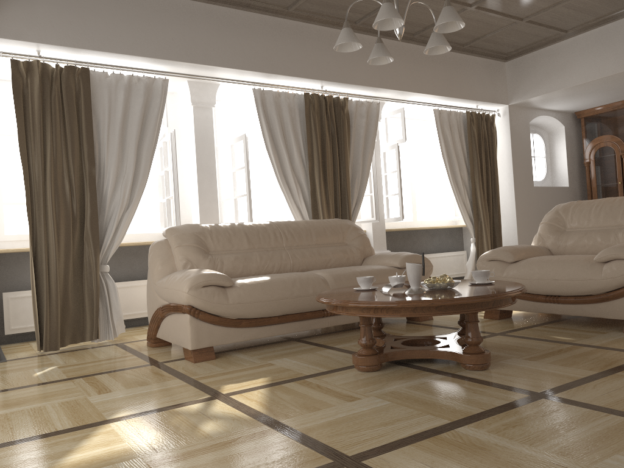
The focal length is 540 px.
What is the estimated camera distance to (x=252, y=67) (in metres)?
4.97

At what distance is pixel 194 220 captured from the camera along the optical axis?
5318mm

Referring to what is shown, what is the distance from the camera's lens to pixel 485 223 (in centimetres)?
663

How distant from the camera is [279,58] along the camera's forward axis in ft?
16.9

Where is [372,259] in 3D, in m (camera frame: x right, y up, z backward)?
(0.52, -0.22, -4.61)

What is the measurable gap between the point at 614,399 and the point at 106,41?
416cm

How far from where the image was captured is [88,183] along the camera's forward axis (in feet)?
14.0

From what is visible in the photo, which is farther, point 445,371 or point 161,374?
point 161,374

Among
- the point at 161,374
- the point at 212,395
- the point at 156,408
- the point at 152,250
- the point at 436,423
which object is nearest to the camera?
the point at 436,423

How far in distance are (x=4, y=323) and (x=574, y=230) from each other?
15.4ft

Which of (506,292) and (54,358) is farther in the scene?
(54,358)

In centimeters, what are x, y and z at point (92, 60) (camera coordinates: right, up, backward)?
(-179, 142, -443)

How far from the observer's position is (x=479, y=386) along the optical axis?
2426 mm

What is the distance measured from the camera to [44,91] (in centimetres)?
412

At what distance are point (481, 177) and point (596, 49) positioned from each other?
72.8 inches

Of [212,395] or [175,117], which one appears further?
[175,117]

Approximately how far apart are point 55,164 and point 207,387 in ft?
7.87

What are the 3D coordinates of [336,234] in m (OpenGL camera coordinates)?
(0.21, 0.00, -4.69)

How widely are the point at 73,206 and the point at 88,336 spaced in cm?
103

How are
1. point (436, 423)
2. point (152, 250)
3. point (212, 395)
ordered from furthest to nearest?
point (152, 250) → point (212, 395) → point (436, 423)

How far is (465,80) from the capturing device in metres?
6.54

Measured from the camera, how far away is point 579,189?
7.75m

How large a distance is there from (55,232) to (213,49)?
2.06 metres
